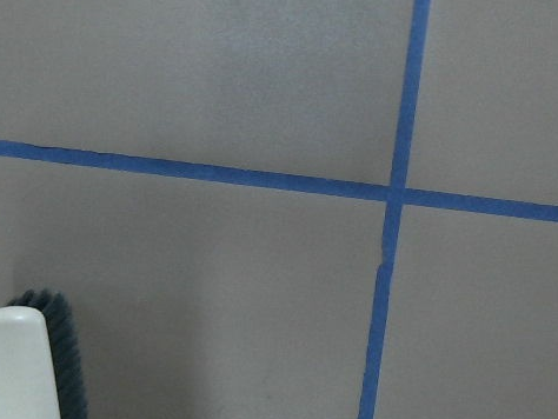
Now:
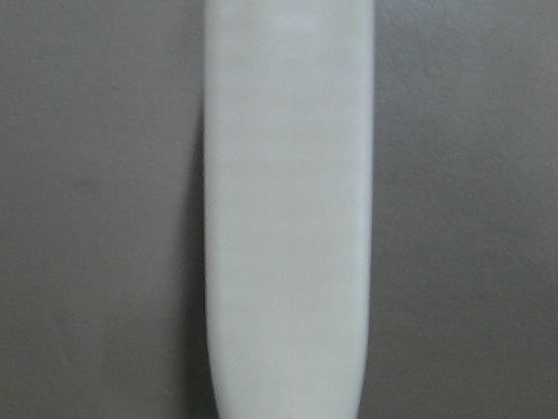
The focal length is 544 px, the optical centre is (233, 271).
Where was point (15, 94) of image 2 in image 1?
out of view
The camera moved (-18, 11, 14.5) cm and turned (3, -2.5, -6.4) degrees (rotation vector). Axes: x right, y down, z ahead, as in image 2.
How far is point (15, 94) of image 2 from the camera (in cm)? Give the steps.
In image 1: out of view, so can't triangulate
Depth ≈ 23.1 cm
